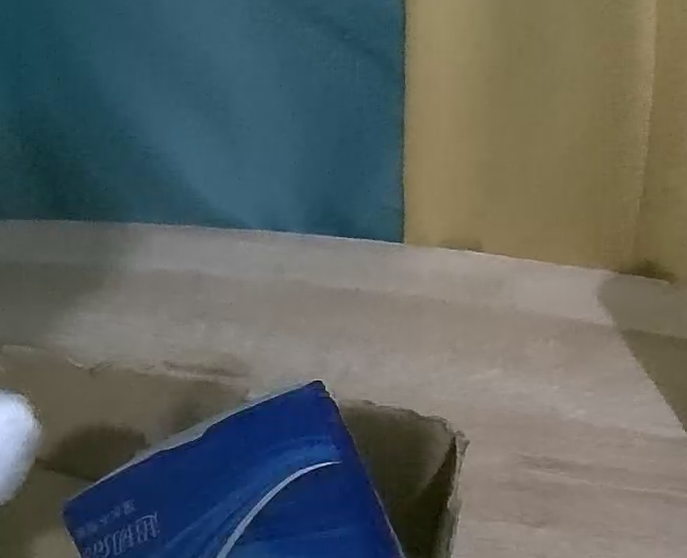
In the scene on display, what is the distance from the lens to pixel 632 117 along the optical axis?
37.4 cm

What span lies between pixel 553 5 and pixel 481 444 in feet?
0.839

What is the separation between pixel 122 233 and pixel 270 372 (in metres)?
0.227

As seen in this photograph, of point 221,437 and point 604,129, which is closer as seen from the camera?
point 221,437

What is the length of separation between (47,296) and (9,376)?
18.7cm

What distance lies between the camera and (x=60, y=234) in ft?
1.685

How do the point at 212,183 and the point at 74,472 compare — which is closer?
the point at 74,472

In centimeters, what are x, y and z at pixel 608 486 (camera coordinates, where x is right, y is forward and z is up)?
(12.4, 27.4, -8.9)

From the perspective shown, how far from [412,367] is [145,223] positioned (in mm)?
276

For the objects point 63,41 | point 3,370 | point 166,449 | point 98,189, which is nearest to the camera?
point 166,449

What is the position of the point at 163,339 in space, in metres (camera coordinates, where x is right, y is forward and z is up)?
(-0.106, 0.377, -0.034)

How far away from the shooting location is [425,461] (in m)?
0.214

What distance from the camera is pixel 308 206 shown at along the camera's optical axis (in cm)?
48.5

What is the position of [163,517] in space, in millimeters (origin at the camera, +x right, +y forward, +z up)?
(-31, 102, -39)

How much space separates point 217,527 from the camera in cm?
10.1

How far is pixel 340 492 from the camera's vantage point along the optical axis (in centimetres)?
10.8

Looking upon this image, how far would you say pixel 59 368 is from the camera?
0.245 metres

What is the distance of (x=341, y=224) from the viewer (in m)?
0.488

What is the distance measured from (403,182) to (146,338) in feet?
0.670

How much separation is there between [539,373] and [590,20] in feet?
0.691

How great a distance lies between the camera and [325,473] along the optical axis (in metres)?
0.109

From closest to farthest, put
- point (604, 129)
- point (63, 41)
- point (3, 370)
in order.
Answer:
1. point (3, 370)
2. point (604, 129)
3. point (63, 41)
